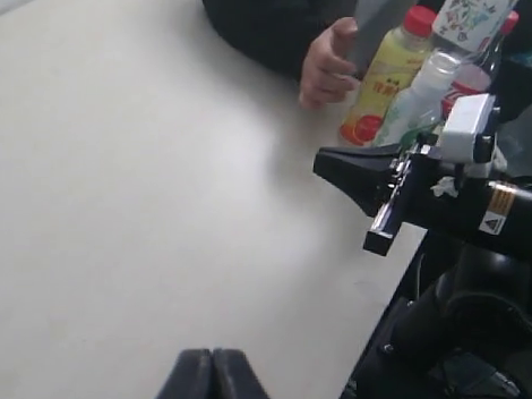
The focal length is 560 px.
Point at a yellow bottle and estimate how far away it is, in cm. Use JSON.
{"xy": [387, 76], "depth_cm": 72.4}
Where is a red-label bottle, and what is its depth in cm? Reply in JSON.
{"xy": [464, 81], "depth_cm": 67.6}
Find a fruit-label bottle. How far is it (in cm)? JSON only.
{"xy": [471, 15], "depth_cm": 62.9}
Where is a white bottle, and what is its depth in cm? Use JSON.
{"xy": [422, 92], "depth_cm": 69.2}
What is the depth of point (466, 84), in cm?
67.7
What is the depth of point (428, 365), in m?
0.576
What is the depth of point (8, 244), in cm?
60.7
